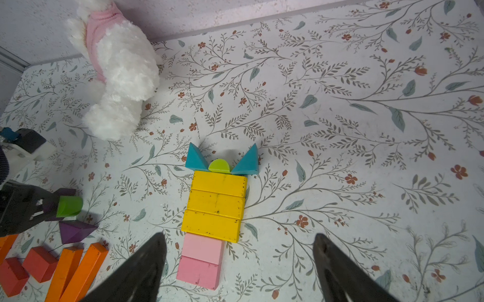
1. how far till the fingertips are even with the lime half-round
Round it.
~16 cm
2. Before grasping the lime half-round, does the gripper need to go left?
yep
